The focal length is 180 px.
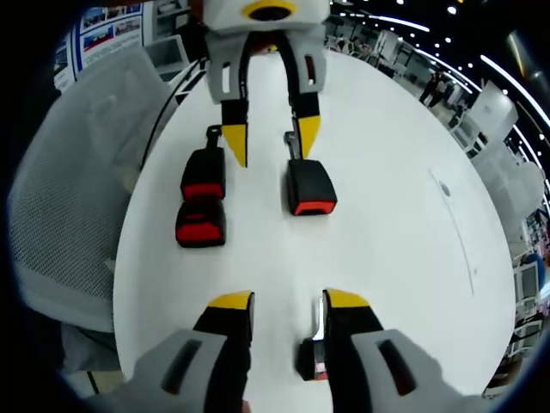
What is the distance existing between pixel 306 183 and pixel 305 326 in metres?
0.15

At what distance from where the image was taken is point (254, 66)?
48.6cm

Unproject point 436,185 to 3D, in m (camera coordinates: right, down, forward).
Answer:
(0.350, -0.056, 0.297)

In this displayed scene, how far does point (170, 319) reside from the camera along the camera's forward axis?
0.13 meters

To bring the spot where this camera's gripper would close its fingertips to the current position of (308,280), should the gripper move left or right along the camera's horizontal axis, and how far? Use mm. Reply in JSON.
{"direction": "right", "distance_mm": 24}

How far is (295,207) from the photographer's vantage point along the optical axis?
7.69 inches

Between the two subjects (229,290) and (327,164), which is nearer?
(229,290)

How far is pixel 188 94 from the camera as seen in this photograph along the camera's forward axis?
338 mm

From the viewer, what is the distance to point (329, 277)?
17.6cm

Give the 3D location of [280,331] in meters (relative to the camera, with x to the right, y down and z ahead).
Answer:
(0.000, 0.113, 0.143)

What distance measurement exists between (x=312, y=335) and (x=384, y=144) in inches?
14.48

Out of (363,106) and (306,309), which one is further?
(363,106)

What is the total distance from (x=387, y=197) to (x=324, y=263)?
0.503 feet

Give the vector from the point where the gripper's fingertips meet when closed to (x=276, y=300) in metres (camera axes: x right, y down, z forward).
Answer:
(-0.009, 0.024, 0.033)

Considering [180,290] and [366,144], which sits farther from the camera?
[366,144]

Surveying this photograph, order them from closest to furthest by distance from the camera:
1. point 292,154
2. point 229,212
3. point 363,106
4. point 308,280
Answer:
point 308,280, point 229,212, point 292,154, point 363,106

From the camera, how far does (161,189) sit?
0.653 feet

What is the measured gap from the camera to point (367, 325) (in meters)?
0.07

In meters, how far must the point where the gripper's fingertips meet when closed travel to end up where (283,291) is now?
0.04

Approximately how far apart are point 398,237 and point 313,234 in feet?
0.42

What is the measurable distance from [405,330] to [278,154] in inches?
11.69

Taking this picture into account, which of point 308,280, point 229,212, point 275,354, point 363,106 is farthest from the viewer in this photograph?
point 363,106

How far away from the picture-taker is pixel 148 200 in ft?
0.62

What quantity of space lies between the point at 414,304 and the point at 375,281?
77 millimetres

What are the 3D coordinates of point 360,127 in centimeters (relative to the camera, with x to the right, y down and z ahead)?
(17.3, -18.0, 34.1)

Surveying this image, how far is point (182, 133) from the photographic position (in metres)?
0.26

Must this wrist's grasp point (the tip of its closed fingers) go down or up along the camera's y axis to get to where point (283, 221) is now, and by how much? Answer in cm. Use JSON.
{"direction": "up", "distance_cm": 5.0}
